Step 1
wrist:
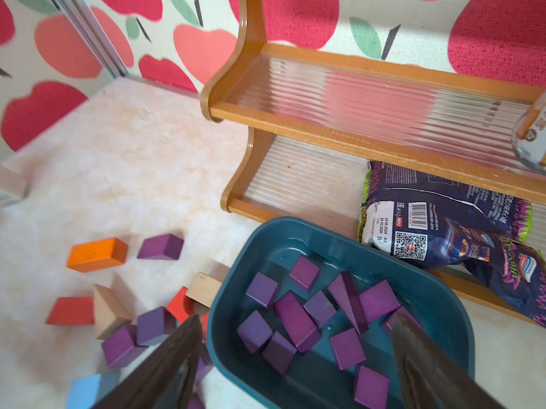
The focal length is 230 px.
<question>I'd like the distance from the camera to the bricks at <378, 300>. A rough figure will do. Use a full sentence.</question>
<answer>The picture puts the bricks at <378, 300> at a depth of 0.26m.</answer>
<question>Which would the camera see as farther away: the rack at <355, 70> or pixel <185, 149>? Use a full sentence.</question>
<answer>Between the rack at <355, 70> and pixel <185, 149>, the one lying at greater depth is pixel <185, 149>.</answer>
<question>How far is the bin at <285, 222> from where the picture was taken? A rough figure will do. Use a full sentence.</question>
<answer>Measured from the camera, the bin at <285, 222> is 0.29m away.</answer>
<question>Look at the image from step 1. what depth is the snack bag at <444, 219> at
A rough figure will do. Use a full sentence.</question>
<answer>The estimated depth of the snack bag at <444, 219> from the camera is 0.24m.</answer>
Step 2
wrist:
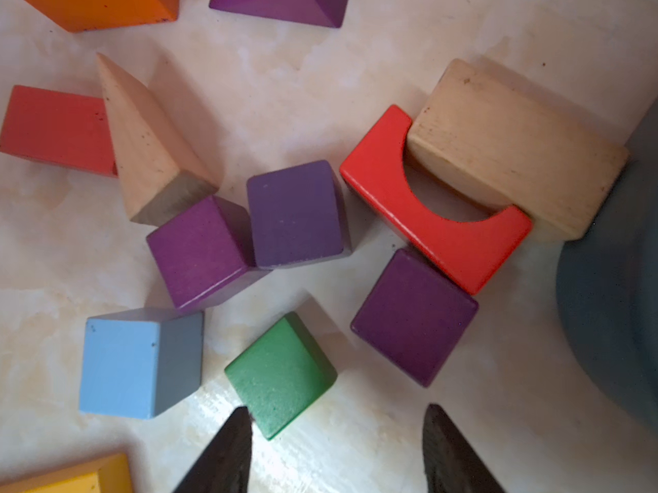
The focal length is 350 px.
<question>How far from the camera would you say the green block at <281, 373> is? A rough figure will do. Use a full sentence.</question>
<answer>Looking through the camera, the green block at <281, 373> is about 0.13m away.</answer>
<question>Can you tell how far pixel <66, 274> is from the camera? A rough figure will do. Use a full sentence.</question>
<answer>Pixel <66, 274> lies at roughly 0.16m from the camera.</answer>
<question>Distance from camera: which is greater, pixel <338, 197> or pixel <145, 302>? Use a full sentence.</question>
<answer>Of the pair pixel <338, 197> and pixel <145, 302>, the one farther out is pixel <145, 302>.</answer>
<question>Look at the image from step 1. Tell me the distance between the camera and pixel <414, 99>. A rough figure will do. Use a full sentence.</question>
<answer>The scene depth at pixel <414, 99> is 0.24m.</answer>
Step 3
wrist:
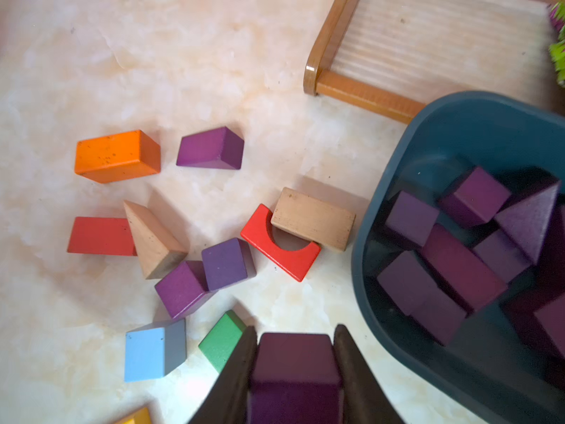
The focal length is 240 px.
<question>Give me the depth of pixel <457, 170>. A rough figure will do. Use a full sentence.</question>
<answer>Pixel <457, 170> lies at roughly 0.20m from the camera.</answer>
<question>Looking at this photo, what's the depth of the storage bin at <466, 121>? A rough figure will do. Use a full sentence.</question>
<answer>Measured from the camera, the storage bin at <466, 121> is 0.16m away.</answer>
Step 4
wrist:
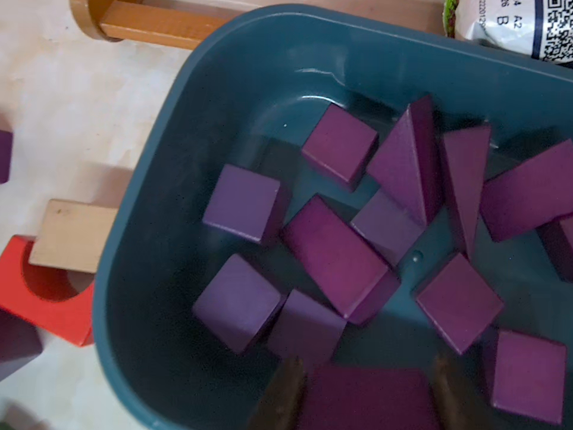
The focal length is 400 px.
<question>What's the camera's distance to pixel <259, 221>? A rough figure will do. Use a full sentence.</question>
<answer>Pixel <259, 221> lies at roughly 0.20m from the camera.</answer>
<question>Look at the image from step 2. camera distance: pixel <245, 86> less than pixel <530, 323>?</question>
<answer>No</answer>
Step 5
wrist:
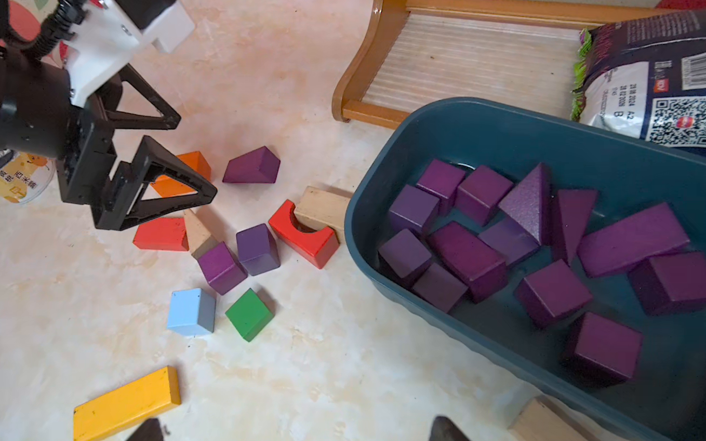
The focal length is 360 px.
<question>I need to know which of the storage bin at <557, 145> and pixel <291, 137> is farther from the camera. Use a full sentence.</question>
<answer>Between the storage bin at <557, 145> and pixel <291, 137>, the greater distance from the camera belongs to pixel <291, 137>.</answer>
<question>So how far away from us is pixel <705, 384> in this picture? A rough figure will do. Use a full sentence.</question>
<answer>Seen from the camera, pixel <705, 384> lies at a depth of 0.26m.</answer>
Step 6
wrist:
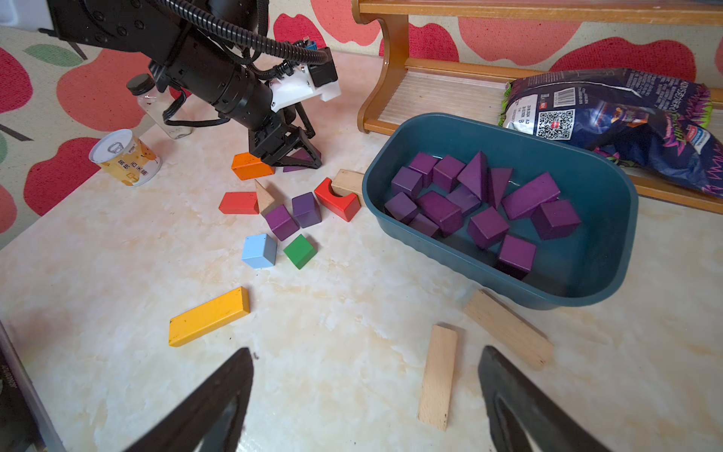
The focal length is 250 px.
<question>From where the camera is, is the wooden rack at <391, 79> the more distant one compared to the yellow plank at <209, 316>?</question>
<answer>Yes</answer>
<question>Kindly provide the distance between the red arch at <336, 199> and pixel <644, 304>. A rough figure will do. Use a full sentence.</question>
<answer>The distance of the red arch at <336, 199> from pixel <644, 304> is about 0.33m.</answer>
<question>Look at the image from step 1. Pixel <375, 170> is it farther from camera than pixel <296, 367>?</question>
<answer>Yes</answer>
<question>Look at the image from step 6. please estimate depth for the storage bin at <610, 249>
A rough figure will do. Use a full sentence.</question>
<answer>The scene depth at the storage bin at <610, 249> is 0.22m.</answer>
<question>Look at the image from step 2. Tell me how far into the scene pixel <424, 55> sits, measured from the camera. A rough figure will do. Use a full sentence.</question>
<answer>Pixel <424, 55> lies at roughly 0.14m from the camera.</answer>
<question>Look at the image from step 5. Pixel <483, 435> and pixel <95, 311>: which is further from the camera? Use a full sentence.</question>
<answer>Of the two, pixel <483, 435> and pixel <95, 311>, the farther is pixel <95, 311>.</answer>
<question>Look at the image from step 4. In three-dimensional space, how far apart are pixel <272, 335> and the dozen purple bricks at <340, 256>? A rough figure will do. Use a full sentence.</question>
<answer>A straight line from pixel <272, 335> to the dozen purple bricks at <340, 256> would be 0.05m long.</answer>
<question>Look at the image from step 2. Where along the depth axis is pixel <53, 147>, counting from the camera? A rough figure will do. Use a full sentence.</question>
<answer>From where the picture was taken, pixel <53, 147> is about 0.15m away.</answer>
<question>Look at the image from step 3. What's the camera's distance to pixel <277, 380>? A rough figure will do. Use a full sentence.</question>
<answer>The camera is separated from pixel <277, 380> by 0.07m.</answer>
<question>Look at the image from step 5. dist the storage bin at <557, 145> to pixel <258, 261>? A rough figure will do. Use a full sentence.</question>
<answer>distance from the storage bin at <557, 145> to pixel <258, 261> is roughly 0.25m</answer>
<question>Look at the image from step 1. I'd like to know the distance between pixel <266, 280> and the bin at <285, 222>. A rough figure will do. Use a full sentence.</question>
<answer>As the crow flies, pixel <266, 280> to the bin at <285, 222> is 0.07m.</answer>
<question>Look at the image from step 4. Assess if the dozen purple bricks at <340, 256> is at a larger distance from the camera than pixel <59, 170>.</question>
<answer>No</answer>
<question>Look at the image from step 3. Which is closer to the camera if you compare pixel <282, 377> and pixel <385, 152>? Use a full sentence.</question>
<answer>Of the two, pixel <282, 377> and pixel <385, 152>, the one nearest the camera is pixel <282, 377>.</answer>
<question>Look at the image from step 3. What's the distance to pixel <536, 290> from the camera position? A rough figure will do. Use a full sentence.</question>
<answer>From the lens, pixel <536, 290> is about 0.17m away.</answer>
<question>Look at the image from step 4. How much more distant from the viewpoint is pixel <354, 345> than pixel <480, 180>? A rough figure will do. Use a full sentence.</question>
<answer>Behind pixel <480, 180>, at a greater camera distance, sits pixel <354, 345>, by 0.03m.</answer>
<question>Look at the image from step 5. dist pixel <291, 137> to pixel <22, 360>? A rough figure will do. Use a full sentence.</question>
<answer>The 3D distance between pixel <291, 137> and pixel <22, 360> comes to 0.35m.</answer>
